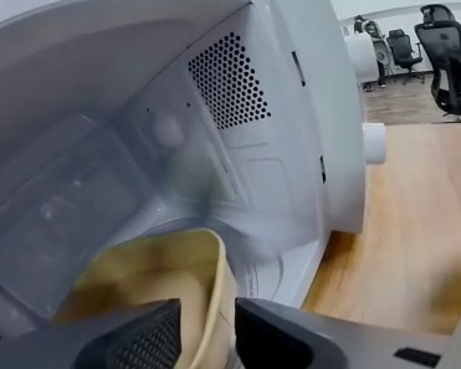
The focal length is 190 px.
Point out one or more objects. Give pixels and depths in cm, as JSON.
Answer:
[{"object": "container", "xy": [154, 266], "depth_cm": 13.8}]

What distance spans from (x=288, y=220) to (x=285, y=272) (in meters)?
0.049

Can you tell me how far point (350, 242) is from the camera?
0.182 m

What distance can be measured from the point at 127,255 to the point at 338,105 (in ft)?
0.671

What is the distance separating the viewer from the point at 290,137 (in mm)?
128

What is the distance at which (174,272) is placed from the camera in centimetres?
13.5

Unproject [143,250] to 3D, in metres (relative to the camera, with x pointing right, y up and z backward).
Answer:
(-0.070, -0.052, -0.134)

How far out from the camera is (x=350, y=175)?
0.507 ft

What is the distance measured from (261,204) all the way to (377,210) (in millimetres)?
152

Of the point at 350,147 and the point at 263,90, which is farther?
the point at 350,147

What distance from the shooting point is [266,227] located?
0.182m

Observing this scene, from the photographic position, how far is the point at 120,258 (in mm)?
134

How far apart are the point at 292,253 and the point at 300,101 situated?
0.120m

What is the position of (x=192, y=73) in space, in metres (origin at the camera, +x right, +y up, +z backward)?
(-0.029, 0.089, -0.138)

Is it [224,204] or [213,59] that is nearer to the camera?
[213,59]

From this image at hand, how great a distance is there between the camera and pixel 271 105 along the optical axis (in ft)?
0.396

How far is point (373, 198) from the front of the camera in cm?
21.9
